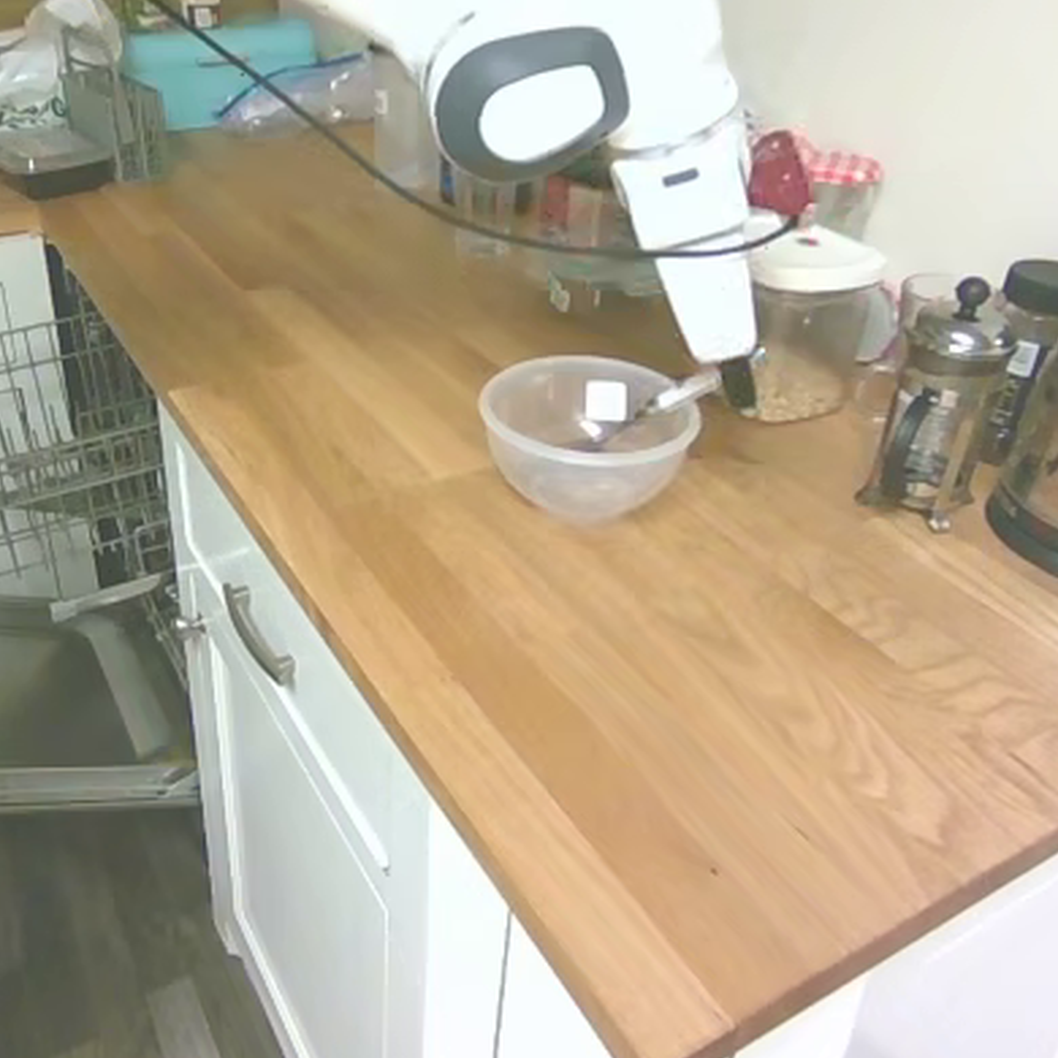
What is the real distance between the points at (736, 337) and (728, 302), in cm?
2.4
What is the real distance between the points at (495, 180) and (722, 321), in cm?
15.6
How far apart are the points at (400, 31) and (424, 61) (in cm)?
4.7
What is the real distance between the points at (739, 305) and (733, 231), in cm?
4.2
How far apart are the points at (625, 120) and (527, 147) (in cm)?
6.0
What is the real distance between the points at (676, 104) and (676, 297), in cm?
10.9
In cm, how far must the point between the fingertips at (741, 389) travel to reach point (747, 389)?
1.2
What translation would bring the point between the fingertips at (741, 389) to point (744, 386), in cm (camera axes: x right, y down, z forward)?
-0.3, -0.2, -1.4
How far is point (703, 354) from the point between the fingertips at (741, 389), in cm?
14.6
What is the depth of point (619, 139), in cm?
62.5
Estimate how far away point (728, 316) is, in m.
0.613
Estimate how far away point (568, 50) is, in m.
0.569
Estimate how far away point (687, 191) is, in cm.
60.2
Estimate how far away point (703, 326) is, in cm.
62.0
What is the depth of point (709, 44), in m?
0.589
